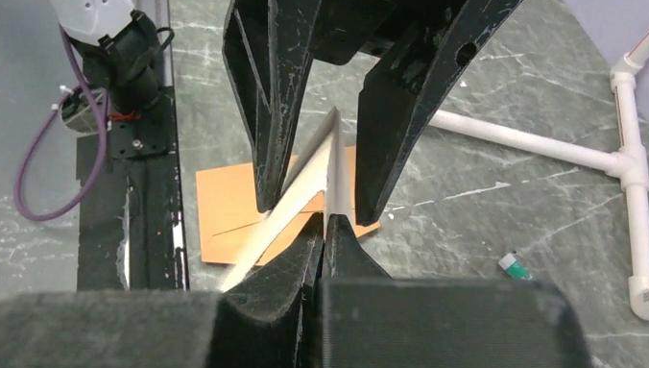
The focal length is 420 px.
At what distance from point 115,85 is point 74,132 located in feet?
0.38

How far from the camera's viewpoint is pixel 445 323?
0.03 m

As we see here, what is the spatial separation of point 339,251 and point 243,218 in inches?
17.19

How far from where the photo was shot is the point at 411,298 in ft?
0.11

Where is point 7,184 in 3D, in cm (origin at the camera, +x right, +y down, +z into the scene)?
(-39.7, 0.0, 53.9)

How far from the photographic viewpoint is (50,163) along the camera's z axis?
1.814 feet

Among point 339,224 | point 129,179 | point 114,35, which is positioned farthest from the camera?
point 129,179

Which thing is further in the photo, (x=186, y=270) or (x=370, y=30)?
(x=186, y=270)

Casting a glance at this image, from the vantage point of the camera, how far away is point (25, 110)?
58.9 centimetres

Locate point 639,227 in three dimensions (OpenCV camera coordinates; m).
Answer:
(0.406, 0.056, 0.512)

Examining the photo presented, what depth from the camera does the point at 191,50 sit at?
2.144ft

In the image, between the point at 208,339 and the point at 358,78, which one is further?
the point at 358,78

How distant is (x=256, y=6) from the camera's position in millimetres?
161

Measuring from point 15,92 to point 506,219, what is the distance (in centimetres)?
70.2

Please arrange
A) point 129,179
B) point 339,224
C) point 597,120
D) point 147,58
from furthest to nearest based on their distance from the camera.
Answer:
1. point 597,120
2. point 129,179
3. point 147,58
4. point 339,224

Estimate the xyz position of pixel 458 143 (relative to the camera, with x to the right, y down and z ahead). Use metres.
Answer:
(0.194, -0.058, 0.590)

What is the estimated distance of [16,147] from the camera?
0.56m

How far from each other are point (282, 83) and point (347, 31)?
5.5cm

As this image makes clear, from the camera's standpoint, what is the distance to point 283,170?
15.5 centimetres

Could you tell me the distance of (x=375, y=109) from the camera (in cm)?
18.5

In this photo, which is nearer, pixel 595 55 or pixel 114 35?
pixel 114 35

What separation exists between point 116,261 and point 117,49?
0.791 feet

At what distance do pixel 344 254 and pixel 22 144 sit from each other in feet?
2.02
